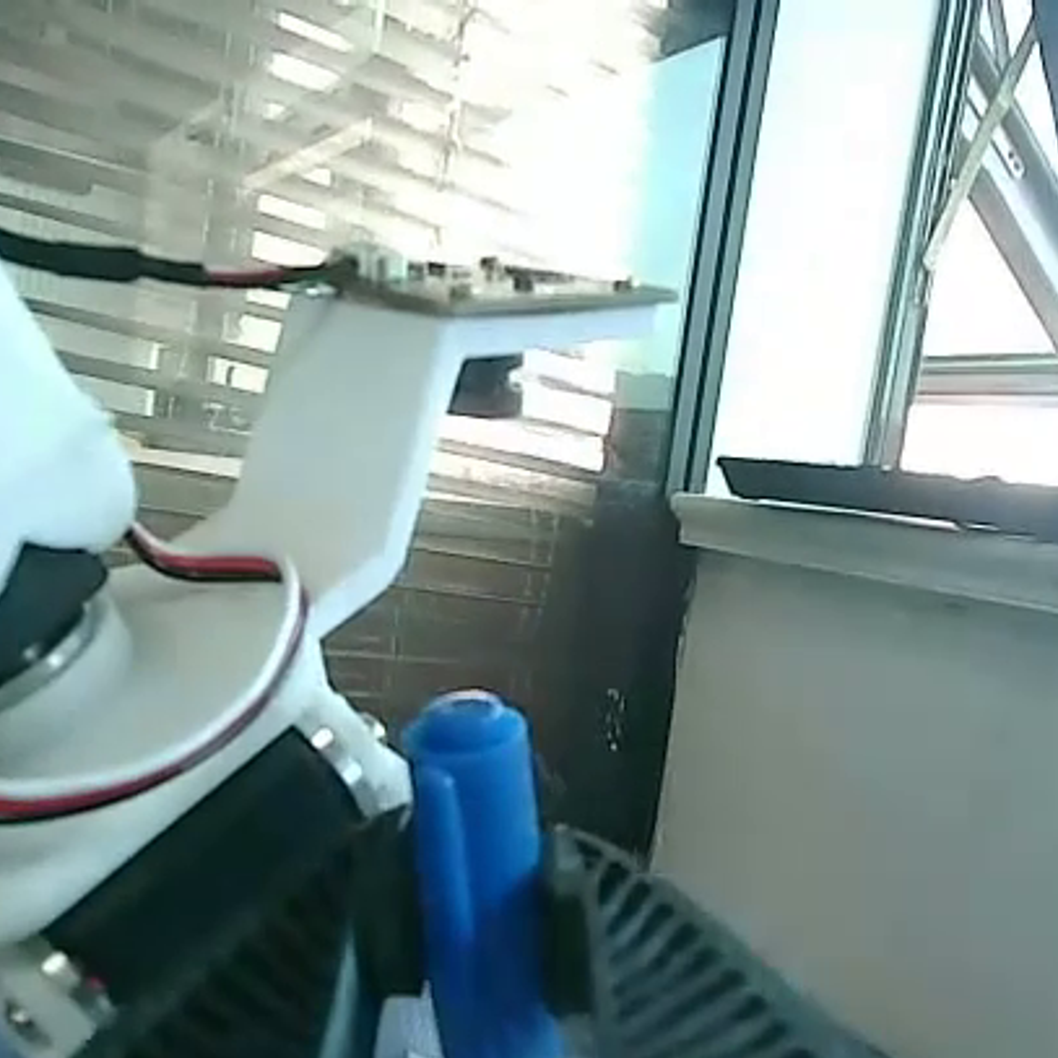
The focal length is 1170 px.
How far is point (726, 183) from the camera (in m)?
0.73
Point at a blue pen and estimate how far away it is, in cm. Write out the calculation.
Pixel: (469, 739)
Edge pixels: (429, 979), (540, 967)
Size in the image = sqrt((540 - 429)^2 + (979 - 967)^2) = 112 px
Real size: about 1.1 cm
Depth = focal length * real size / size in the image = 1170 * 1.1 / 112 = 11.5 cm
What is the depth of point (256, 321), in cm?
64.2
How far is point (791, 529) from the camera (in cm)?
62.2
